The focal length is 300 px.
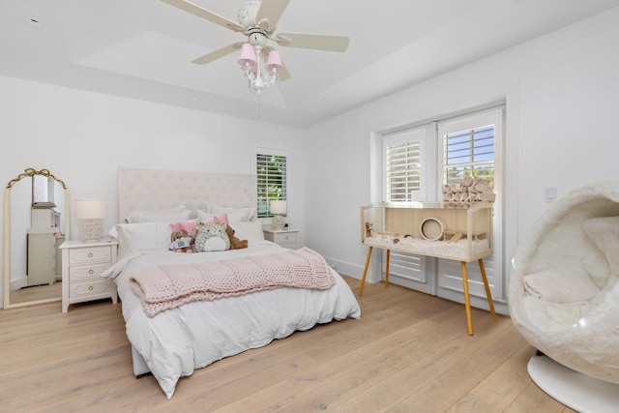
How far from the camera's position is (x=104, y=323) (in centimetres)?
274

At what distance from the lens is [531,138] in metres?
2.58

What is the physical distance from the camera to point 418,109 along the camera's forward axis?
346cm

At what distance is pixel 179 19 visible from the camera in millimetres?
2557

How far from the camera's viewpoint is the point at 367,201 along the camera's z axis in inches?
162

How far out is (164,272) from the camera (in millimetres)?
2203

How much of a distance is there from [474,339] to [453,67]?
2562 millimetres

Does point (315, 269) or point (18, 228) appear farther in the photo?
point (18, 228)

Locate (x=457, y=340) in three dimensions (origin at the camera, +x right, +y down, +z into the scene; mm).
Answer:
(1176, 1065, 2375)

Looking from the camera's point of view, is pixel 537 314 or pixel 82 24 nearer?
pixel 537 314

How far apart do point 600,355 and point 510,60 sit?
7.92ft

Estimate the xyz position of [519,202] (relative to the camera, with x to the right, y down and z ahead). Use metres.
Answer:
(1.86, -0.03, 2.65)

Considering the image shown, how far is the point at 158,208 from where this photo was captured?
3912 mm

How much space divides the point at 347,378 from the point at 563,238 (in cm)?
180

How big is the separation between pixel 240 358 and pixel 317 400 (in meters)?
0.72

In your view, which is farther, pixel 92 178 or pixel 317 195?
pixel 317 195

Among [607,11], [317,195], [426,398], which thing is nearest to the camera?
[426,398]

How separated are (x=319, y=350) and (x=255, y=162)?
3282 millimetres

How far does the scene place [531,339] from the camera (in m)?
1.77

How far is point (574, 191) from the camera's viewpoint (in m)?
1.89

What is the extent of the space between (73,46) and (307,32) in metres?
2.12

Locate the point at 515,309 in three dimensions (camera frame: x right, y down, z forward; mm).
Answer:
(1304, 650, 1902)

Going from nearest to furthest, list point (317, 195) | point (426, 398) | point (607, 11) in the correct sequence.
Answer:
1. point (426, 398)
2. point (607, 11)
3. point (317, 195)
